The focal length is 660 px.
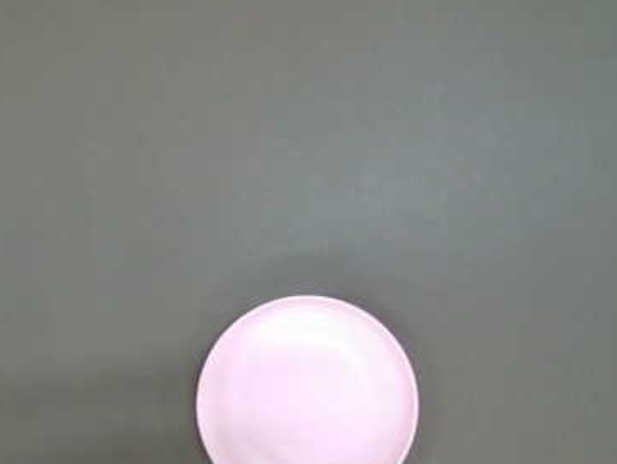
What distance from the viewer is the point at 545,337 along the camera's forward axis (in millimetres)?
610

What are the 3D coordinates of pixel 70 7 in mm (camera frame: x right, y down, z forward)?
(-224, -210, 611)

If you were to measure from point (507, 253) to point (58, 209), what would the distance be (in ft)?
1.38

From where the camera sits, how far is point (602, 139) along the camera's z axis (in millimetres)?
621

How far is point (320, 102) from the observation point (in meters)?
0.61

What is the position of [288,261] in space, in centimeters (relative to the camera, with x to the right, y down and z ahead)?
(-1.9, 2.8, 60.5)

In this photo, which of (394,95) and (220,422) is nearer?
(220,422)

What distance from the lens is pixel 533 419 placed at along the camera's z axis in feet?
1.99

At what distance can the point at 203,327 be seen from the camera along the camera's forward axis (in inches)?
23.61

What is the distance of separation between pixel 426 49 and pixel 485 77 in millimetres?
60

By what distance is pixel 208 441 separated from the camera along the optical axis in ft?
1.87

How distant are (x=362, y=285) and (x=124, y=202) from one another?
234 mm

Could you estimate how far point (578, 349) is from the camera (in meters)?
0.61

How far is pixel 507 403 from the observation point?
1.987 ft

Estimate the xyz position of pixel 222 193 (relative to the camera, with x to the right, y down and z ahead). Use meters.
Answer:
(-0.081, -0.035, 0.607)

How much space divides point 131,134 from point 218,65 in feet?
0.34

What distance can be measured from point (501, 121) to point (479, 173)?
0.171ft

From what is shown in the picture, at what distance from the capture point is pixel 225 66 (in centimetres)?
61.3

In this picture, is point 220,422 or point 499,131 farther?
point 499,131

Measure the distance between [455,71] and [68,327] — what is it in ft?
1.41
